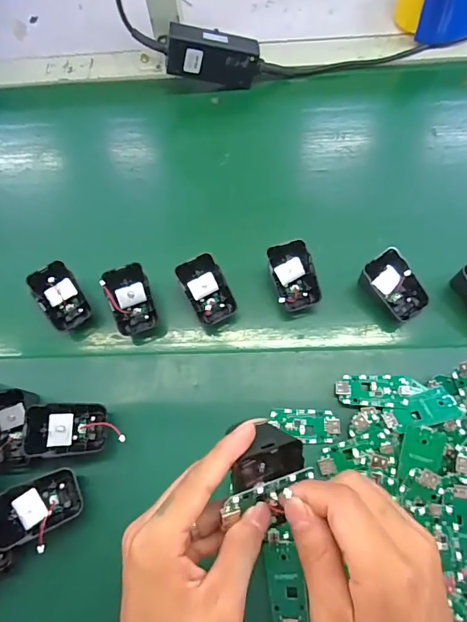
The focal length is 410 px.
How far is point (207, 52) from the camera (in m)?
0.503
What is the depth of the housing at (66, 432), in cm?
36.8
